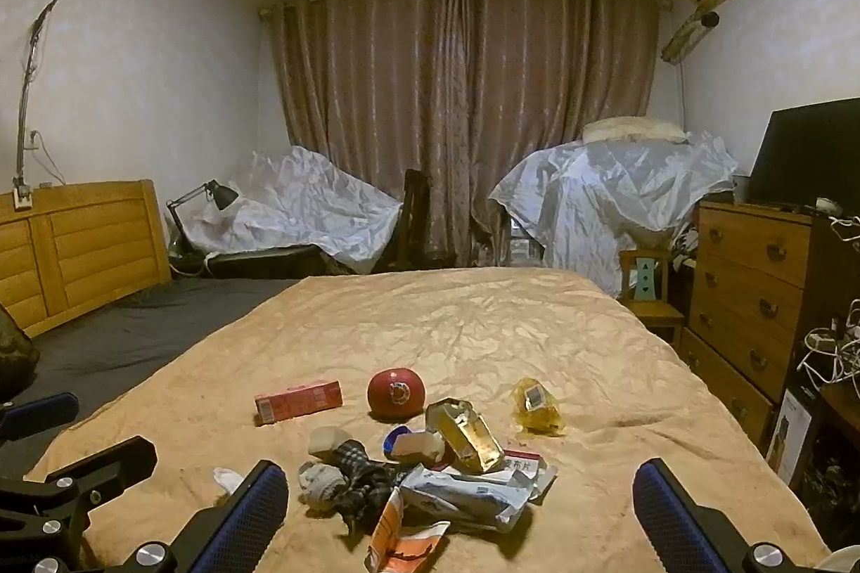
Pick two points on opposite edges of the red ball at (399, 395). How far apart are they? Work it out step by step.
True size: about 8.1 cm
Edges: (366, 395), (425, 395)
Apparent size = 425 - 366 = 59 px
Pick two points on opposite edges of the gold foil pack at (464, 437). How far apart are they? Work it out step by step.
True size: about 5.0 cm
Edges: (449, 448), (485, 423)
Apparent size = sqrt((485 - 449)^2 + (448 - 423)^2) = 44 px
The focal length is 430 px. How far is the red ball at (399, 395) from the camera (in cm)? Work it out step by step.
Depth = focal length * true size / apparent size = 430 * 8.1 / 59 = 59.0 cm
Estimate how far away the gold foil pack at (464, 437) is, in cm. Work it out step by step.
Depth = focal length * true size / apparent size = 430 * 5.0 / 44 = 48.9 cm
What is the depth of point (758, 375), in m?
1.197
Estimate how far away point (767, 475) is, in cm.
39.5
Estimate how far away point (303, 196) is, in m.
2.229
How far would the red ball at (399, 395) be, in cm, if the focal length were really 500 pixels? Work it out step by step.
Depth = focal length * true size / apparent size = 500 * 8.1 / 59 = 68.6 cm
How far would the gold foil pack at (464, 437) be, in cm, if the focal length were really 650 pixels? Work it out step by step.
Depth = focal length * true size / apparent size = 650 * 5.0 / 44 = 73.9 cm
